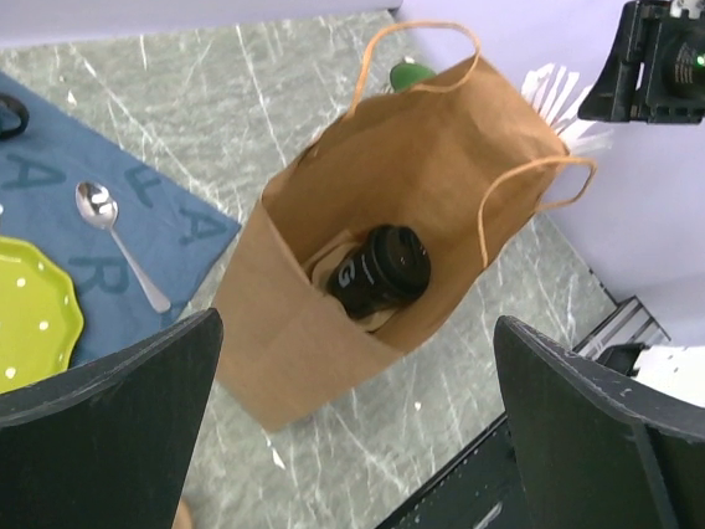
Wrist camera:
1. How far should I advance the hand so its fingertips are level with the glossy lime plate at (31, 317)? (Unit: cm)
16.8 cm
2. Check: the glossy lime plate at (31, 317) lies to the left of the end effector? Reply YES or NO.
YES
